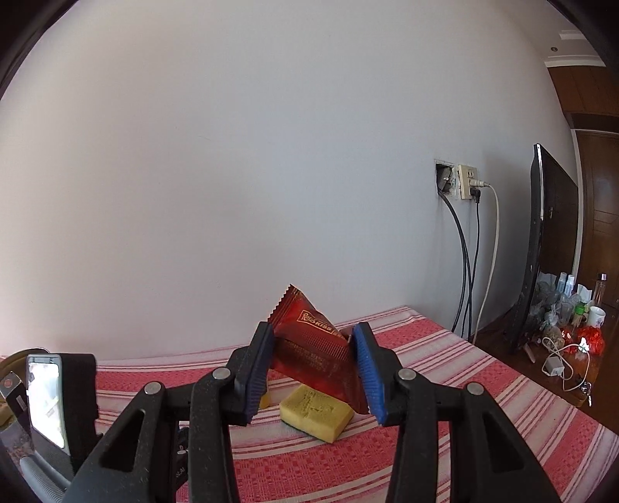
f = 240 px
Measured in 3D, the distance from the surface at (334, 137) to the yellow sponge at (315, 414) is 0.398 m.
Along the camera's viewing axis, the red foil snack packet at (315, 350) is 0.107 m out.
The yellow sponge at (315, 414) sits 0.200 m from the camera.
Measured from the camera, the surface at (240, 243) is 0.356 m away.
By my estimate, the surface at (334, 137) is 0.364 m from the camera.
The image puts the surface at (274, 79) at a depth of 0.306 m.
